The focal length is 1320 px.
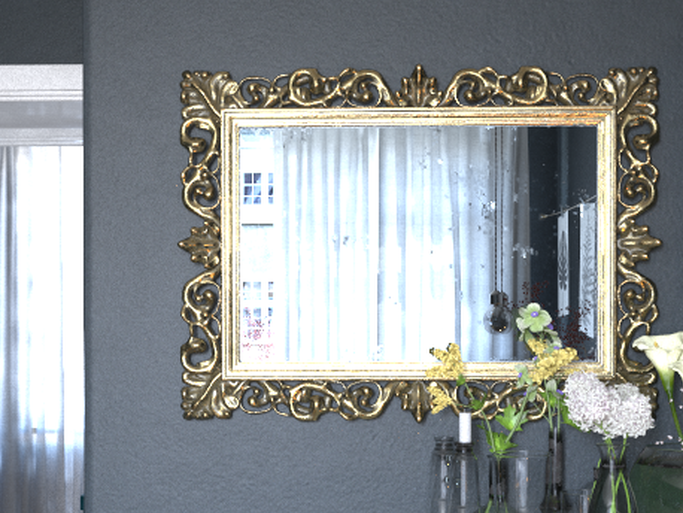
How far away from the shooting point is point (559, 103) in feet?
9.70

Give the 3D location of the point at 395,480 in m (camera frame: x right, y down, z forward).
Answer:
(0.12, 0.50, 2.91)

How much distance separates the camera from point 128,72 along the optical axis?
117 inches

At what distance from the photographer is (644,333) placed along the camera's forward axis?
292cm

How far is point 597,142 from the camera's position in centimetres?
293

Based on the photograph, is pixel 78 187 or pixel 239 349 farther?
pixel 78 187

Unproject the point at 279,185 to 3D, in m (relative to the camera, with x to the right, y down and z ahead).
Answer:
(-0.14, -0.16, 2.94)

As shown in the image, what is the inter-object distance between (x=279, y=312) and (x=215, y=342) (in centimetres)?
16

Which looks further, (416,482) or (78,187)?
(78,187)

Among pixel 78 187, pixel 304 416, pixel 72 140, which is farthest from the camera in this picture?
pixel 78 187

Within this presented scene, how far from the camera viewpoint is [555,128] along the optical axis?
2932mm

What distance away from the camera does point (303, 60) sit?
117 inches

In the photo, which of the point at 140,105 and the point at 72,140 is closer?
the point at 140,105

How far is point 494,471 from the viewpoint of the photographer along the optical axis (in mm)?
2720

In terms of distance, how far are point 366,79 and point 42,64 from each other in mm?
1543

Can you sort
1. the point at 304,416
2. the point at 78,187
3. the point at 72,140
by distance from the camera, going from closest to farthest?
the point at 304,416, the point at 72,140, the point at 78,187

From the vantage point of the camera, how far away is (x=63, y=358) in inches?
339

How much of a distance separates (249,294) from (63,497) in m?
6.06

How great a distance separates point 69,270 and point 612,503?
6.53 m

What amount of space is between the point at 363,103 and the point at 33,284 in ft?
20.3

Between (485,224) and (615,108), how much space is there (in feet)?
1.23

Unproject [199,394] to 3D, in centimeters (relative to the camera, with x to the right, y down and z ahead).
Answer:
(-32, 31, 291)

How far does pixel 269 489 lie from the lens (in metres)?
2.92
